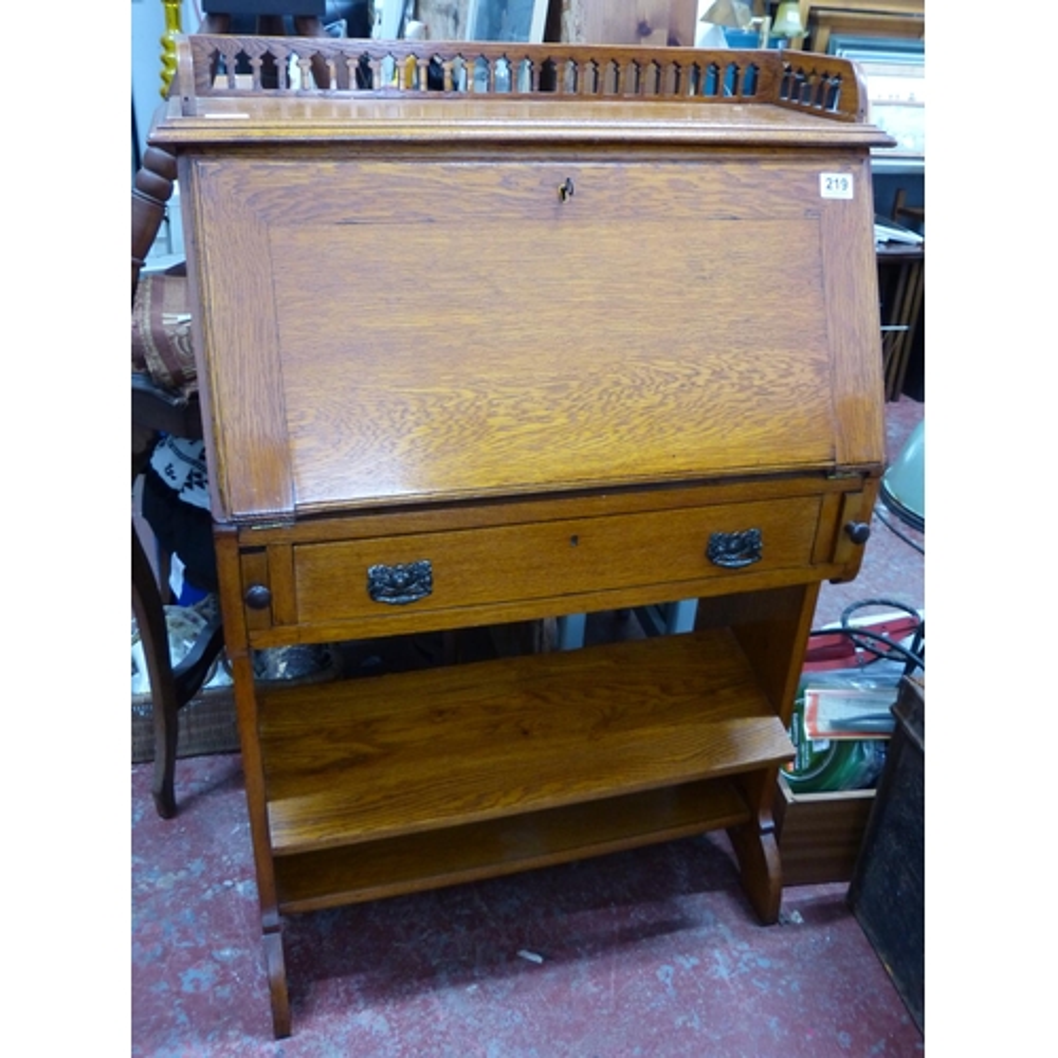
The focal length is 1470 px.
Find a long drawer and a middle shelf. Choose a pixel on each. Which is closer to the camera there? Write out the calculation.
Long drawer: pixel (536, 559), depth ≈ 155.3 cm
Middle shelf: pixel (508, 739), depth ≈ 180.9 cm
Comparison: 155.3 < 180.9
Closer: long drawer
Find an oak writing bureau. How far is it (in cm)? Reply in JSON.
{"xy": [525, 434], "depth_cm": 151.3}
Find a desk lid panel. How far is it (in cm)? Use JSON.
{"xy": [521, 326], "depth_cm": 152.4}
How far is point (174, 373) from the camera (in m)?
1.810
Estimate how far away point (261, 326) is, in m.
1.448
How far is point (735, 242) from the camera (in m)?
1.587
